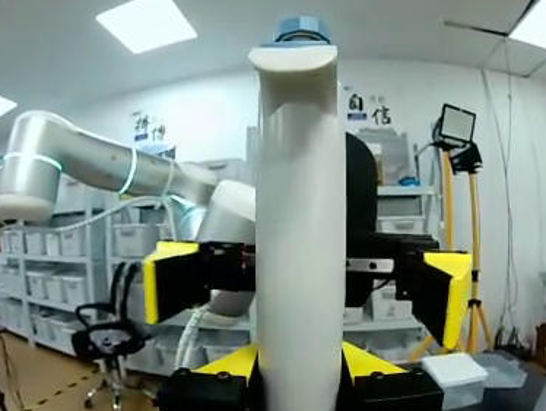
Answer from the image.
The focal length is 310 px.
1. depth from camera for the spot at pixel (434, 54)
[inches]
87 in.
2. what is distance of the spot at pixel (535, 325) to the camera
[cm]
Roughly 185 cm.
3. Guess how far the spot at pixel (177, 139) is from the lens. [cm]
Roughly 266 cm from the viewpoint.
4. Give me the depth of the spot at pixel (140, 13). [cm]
172 cm.
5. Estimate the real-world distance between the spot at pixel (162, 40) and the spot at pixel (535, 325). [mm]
Around 3985 mm.
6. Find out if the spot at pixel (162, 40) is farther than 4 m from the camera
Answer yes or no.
no
